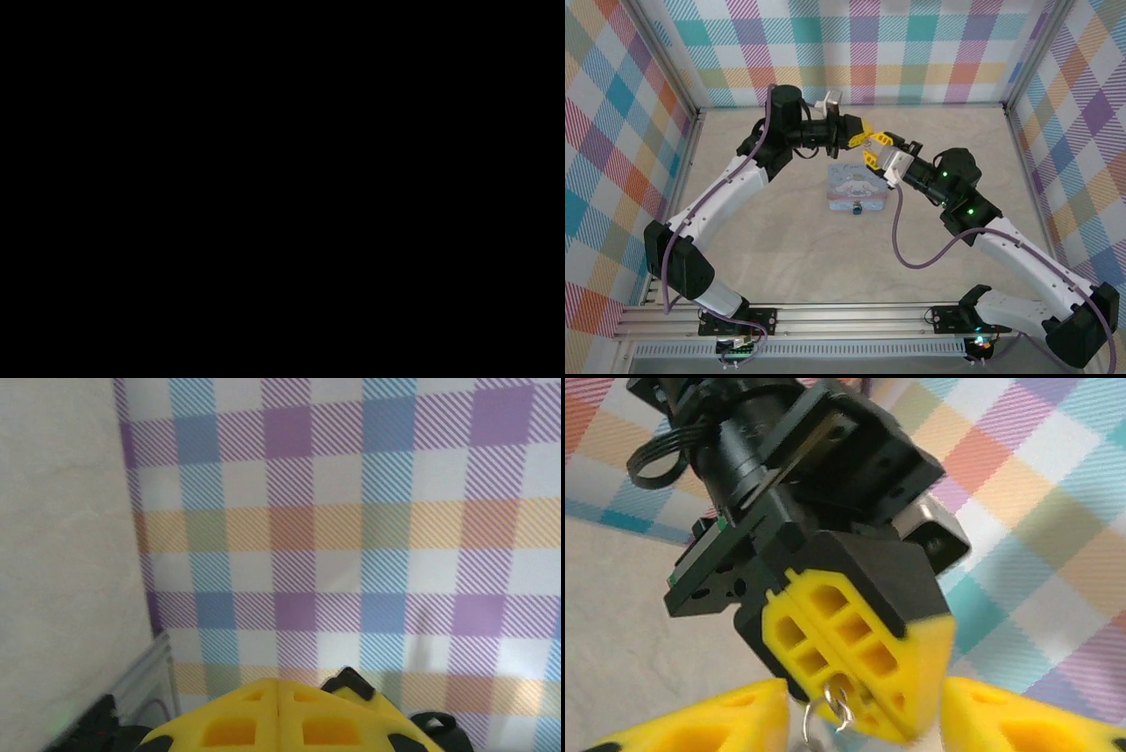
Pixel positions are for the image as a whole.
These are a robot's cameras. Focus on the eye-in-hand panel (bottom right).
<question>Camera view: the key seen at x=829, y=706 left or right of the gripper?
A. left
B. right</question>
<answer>A.</answer>
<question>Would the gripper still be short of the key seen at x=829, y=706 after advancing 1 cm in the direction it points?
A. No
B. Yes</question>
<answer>B.</answer>
